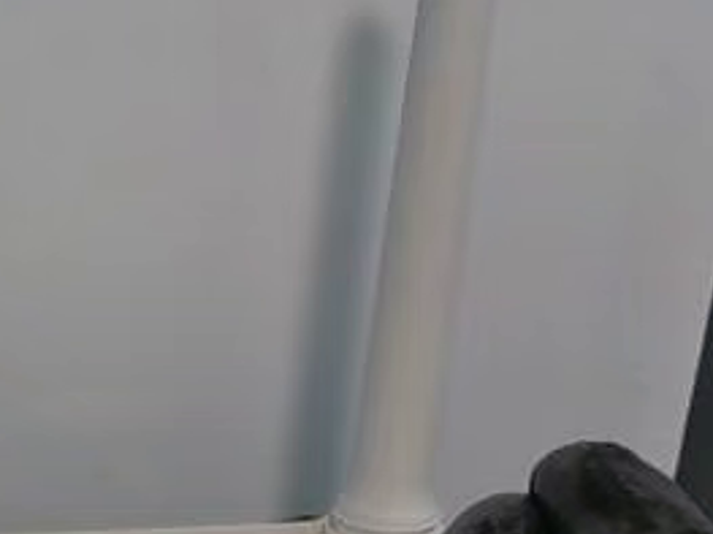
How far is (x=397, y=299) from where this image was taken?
0.387 metres

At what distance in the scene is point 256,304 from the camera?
1.743ft

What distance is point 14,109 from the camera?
48.7 centimetres

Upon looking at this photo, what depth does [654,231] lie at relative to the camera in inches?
23.72

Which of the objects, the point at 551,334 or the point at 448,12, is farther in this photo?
the point at 551,334

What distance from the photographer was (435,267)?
385 mm

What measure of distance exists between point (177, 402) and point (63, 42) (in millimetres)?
170

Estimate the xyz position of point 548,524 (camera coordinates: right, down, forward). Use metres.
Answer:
(0.015, 0.020, 0.083)

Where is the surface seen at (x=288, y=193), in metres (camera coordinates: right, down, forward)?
(-0.032, -0.032, 0.526)

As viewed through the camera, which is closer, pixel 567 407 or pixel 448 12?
pixel 448 12

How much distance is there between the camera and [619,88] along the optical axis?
22.61 inches

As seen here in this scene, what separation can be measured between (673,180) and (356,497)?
0.309m

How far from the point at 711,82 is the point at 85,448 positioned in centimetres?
37.9

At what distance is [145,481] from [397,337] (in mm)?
203

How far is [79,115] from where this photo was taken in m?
0.495

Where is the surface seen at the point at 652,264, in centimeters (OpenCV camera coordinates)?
(16.6, -0.1, 60.8)

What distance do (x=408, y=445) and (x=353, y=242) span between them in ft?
0.568

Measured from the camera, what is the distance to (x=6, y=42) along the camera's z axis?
48.2cm

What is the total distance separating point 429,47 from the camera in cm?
38.3

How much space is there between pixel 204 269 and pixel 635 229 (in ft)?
0.781
